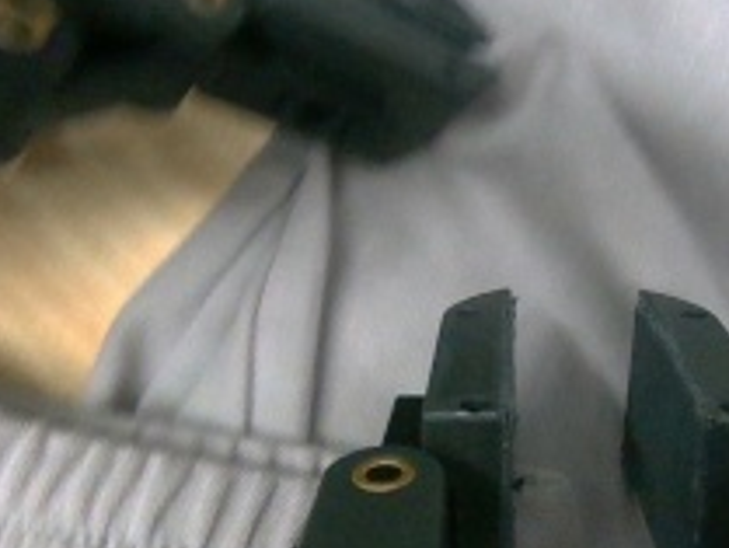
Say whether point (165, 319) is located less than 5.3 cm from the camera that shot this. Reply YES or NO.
NO.
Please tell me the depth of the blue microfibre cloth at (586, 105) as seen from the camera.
Not in the image.
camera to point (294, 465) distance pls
10.1 cm.
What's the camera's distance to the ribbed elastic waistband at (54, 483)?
10.5 cm.
